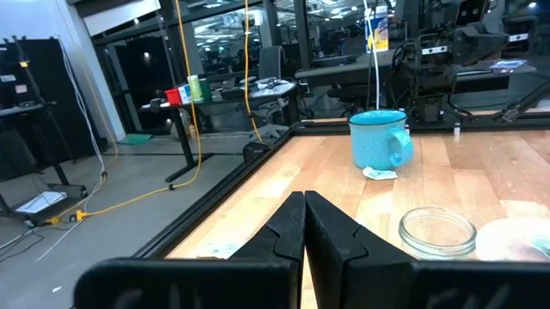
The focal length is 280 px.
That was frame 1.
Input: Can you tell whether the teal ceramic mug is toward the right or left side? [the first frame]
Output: right
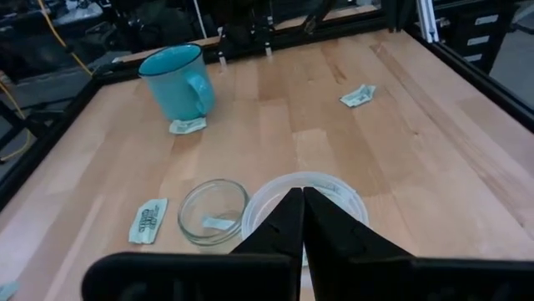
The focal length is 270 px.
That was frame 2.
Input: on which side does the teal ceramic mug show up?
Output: left
